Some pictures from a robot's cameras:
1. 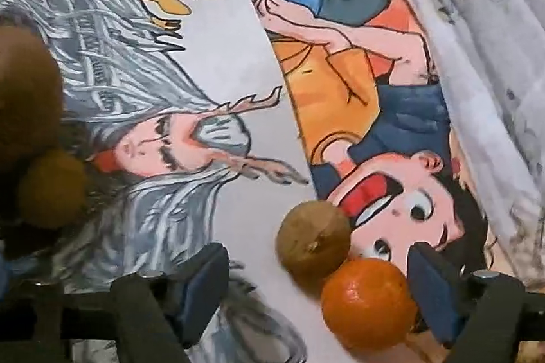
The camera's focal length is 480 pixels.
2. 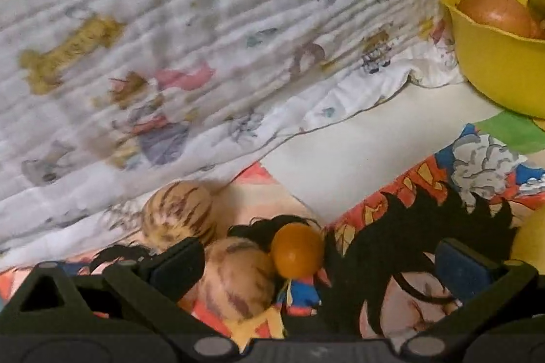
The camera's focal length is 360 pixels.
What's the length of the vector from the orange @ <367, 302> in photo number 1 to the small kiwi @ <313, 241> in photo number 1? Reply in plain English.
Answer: Approximately 2.9 cm.
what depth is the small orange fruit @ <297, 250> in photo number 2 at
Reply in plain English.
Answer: Approximately 21.1 cm.
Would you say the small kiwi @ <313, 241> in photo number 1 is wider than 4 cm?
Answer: No.
